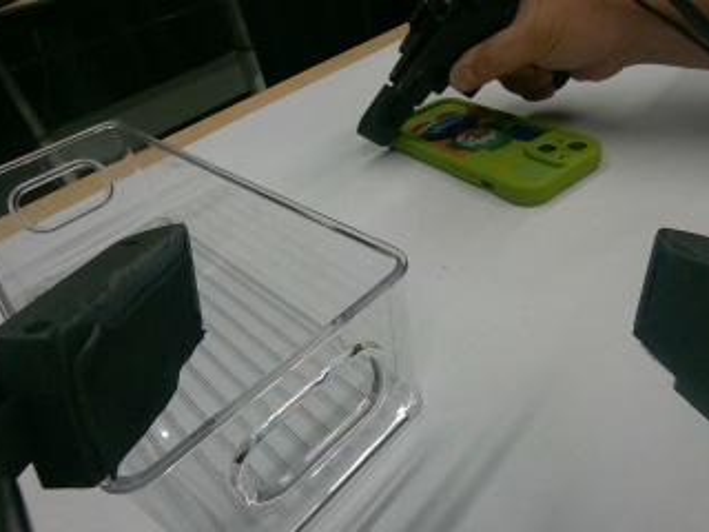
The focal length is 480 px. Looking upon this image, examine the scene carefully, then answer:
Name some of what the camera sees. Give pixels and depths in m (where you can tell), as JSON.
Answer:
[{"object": "clear tray", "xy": [244, 289]}, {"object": "phone", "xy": [501, 151], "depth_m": 0.312}]

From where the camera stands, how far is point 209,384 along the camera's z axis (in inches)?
8.70

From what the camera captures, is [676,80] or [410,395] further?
[676,80]

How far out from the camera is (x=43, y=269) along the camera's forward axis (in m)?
0.314

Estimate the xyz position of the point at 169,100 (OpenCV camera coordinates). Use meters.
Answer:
(-0.653, -0.586, 1.742)

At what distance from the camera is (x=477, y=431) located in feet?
0.584

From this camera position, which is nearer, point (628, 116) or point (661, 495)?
point (661, 495)

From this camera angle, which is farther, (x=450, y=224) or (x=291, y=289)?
(x=450, y=224)

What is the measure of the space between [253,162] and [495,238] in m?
0.221

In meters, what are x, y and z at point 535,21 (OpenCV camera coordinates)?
(0.108, -0.147, 0.281)

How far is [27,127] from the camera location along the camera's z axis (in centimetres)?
143.6

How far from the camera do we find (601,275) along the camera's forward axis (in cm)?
22.5

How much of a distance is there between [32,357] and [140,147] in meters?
0.260

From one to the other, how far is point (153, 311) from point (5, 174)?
260 mm

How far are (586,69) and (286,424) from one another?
289 mm

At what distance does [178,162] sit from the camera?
261 mm

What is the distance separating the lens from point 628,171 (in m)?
0.288

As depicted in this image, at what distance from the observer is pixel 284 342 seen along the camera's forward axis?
0.765 ft
